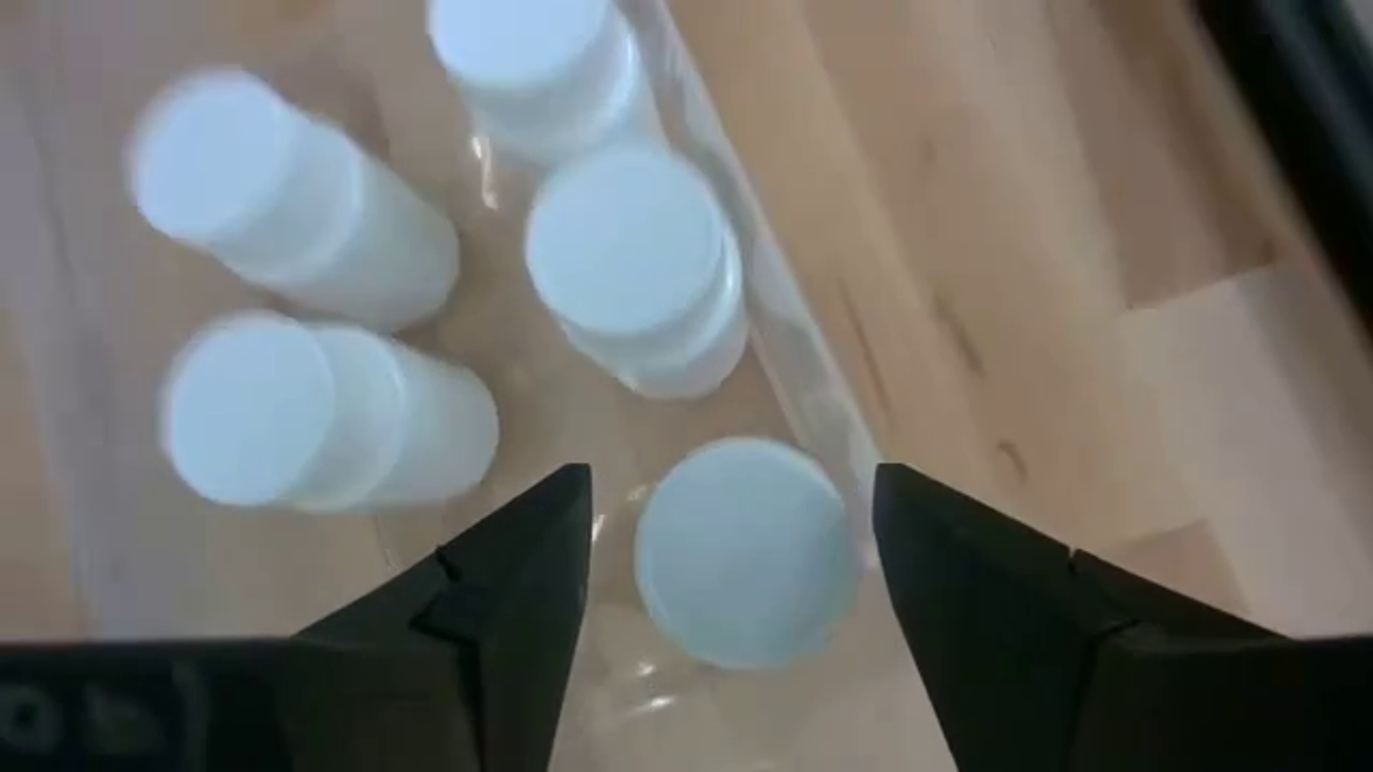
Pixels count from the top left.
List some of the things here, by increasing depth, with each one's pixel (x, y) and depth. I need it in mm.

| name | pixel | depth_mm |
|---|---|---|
| white plastic bottle | [629, 247] | 124 |
| white plastic bottle | [262, 408] | 129 |
| white plastic bottle | [552, 82] | 133 |
| white plastic bottle | [222, 164] | 138 |
| black object | [1303, 69] | 166 |
| clear plastic container | [97, 303] | 225 |

